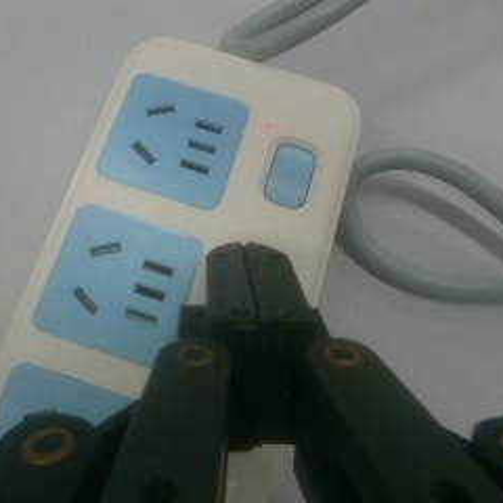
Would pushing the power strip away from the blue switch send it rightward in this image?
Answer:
No.
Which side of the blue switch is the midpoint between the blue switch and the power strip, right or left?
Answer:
Left.
